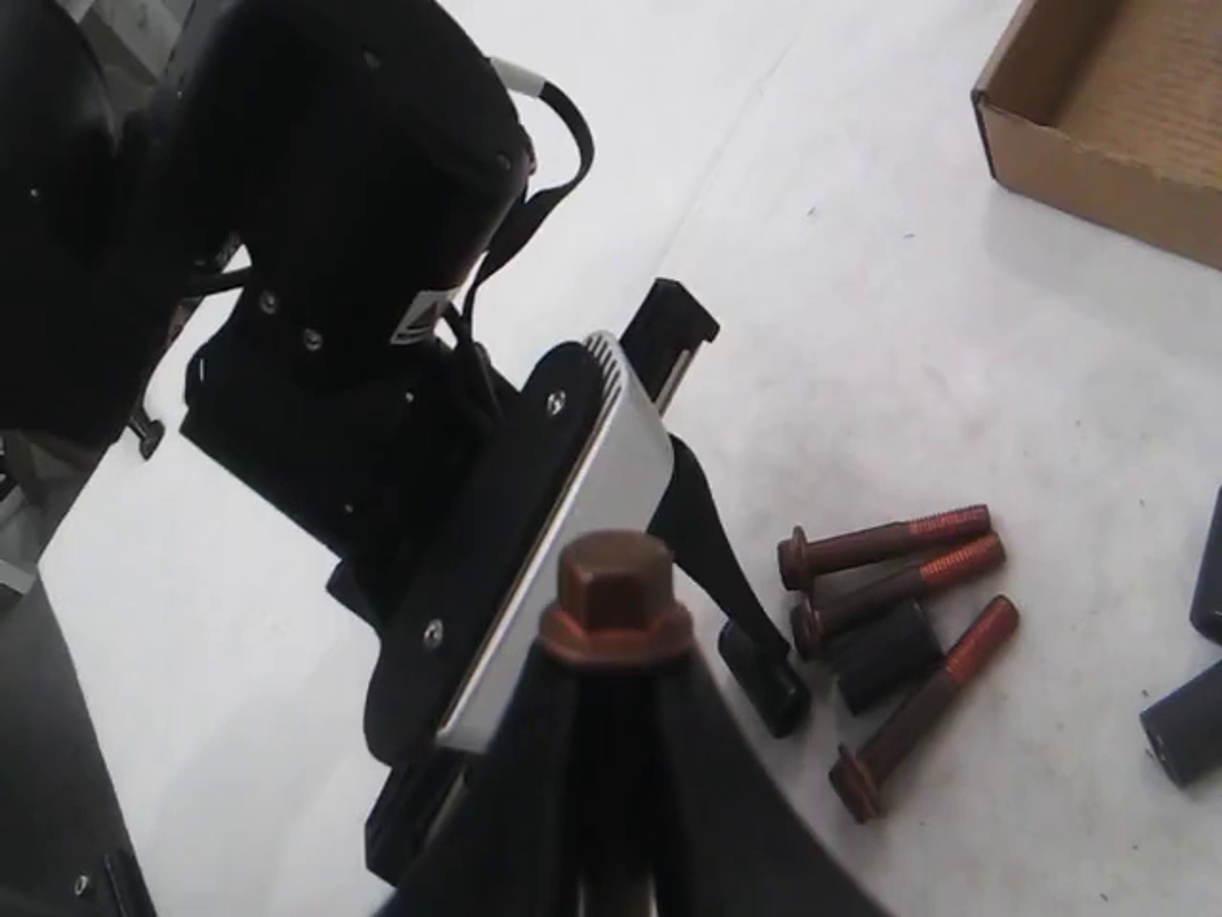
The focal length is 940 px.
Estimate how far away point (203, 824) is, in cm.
39.7
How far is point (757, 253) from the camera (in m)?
0.408
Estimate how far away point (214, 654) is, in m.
0.452
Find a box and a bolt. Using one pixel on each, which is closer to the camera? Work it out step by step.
Box: at (1096, 100), depth ≈ 34.6 cm
Bolt: at (860, 774), depth ≈ 27.3 cm
Compare the depths: 27.3 < 34.6
Answer: bolt
